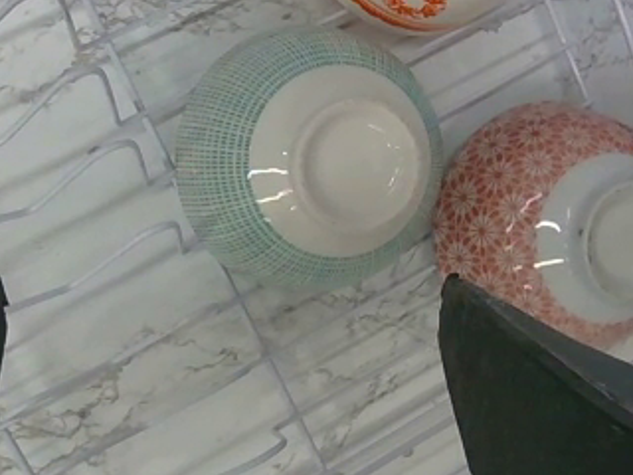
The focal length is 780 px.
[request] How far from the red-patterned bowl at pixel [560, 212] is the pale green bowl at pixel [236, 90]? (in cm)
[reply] Close to 13.8 centimeters.
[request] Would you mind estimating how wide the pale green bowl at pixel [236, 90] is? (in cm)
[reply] I'd say 10.3 centimeters.
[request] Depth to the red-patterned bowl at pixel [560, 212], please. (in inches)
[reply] Maybe 12.0 inches.
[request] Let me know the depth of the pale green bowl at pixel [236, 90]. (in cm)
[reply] It's roughly 28.9 centimeters from the lens.
